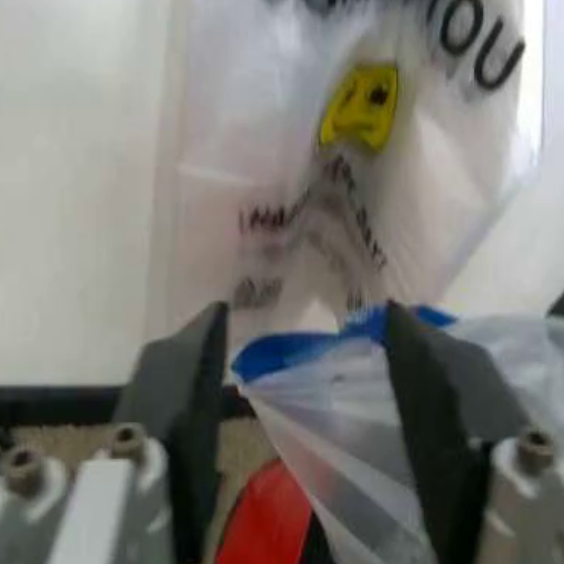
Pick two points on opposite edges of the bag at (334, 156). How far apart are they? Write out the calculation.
Actual span: about 23.8 cm
Endpoints: (178, 154), (535, 160)
Span in pixels = sqrt((535 - 178)^2 + (160 - 154)^2) = 357 px
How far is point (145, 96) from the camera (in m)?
0.369
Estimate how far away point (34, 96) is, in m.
0.344
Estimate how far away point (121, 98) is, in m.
0.363
